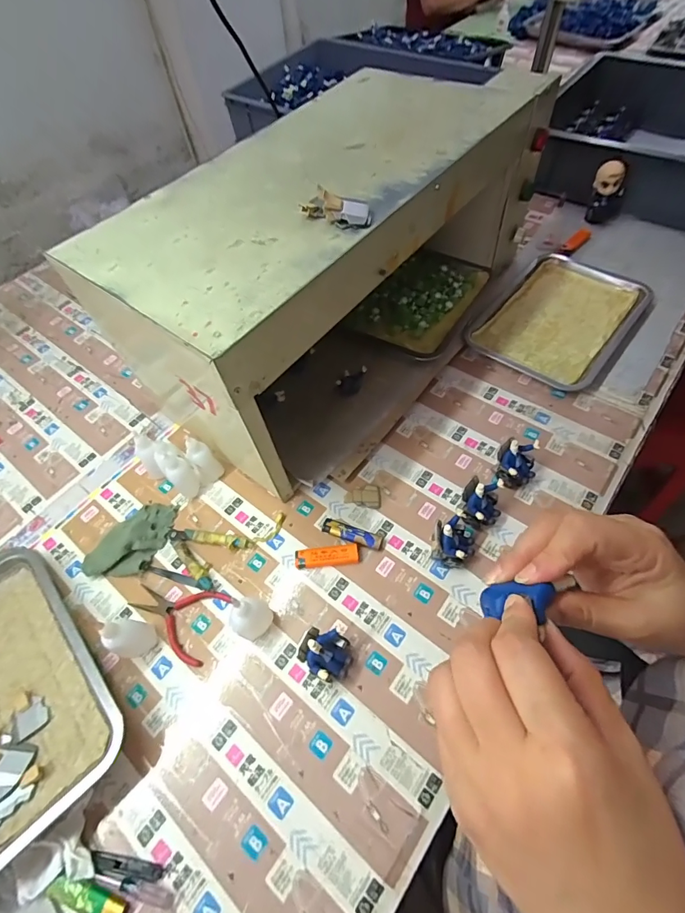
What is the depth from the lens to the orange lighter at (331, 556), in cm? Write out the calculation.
Edge pixels: (294, 561), (359, 553)
Actual size across the line of sight ≈ 8.4 cm
Size in the image = sqrt((359 - 294)^2 + (561 - 553)^2) = 65 px
Focal length ≈ 420 px
Depth = focal length * actual size / size in the image = 420 * 8.4 / 65 = 54.3 cm
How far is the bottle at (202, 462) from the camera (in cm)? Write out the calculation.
Edge pixels: (185, 438), (220, 479)
Actual size across the line of sight ≈ 7.5 cm
Size in the image = sqrt((220 - 185)^2 + (479 - 438)^2) = 54 px
Depth = focal length * actual size / size in the image = 420 * 7.5 / 54 = 58.3 cm
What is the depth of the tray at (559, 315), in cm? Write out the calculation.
Edge pixels: (466, 342), (652, 294)
Actual size across the line of sight ≈ 33.4 cm
Size in the image = sqrt((652 - 466)^2 + (342 - 294)^2) = 192 px
Depth = focal length * actual size / size in the image = 420 * 33.4 / 192 = 73.1 cm
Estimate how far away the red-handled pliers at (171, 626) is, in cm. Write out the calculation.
Edge pixels: (129, 605), (234, 600)
Actual size across the line of sight ≈ 12.8 cm
Size in the image = sqrt((234 - 129)^2 + (605 - 600)^2) = 105 px
Depth = focal length * actual size / size in the image = 420 * 12.8 / 105 = 51.2 cm
